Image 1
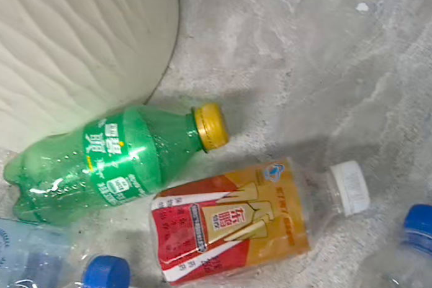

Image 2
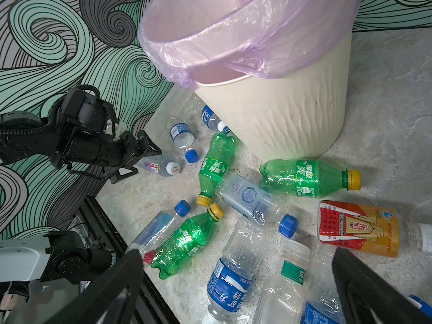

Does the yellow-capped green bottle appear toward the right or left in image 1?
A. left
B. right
A
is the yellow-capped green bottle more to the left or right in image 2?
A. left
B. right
B
